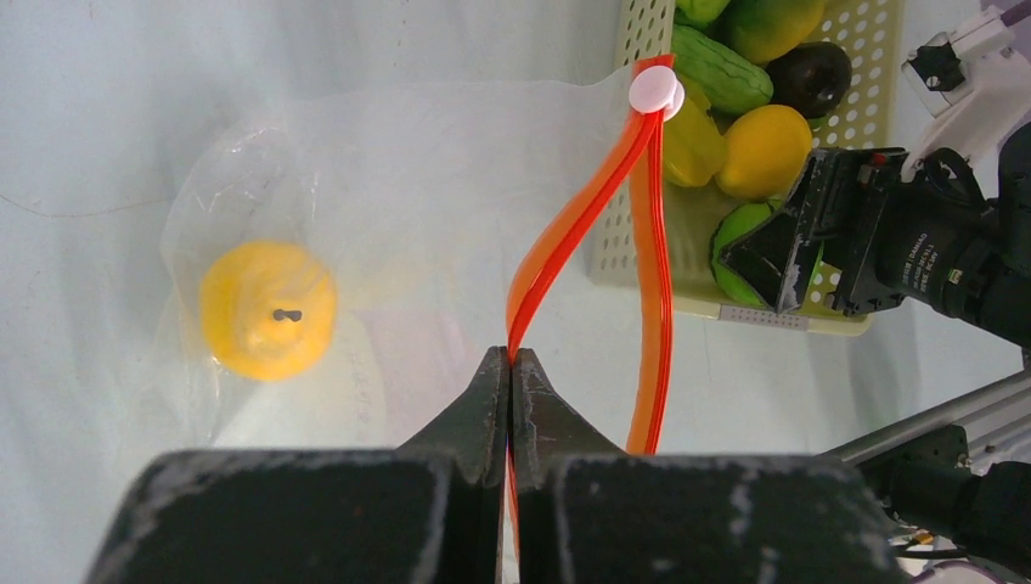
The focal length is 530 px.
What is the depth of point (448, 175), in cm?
36.1
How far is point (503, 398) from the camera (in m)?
0.106
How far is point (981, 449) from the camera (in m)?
0.563
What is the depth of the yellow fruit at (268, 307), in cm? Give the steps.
Real size ~ 8.0 cm
Edge pixels: (268, 241), (268, 380)
Size in pixels = 380 - 241 = 139 px
Distance from the camera = focal length * real size / size in pixels = 530 * 8.0 / 139 = 30.5 cm
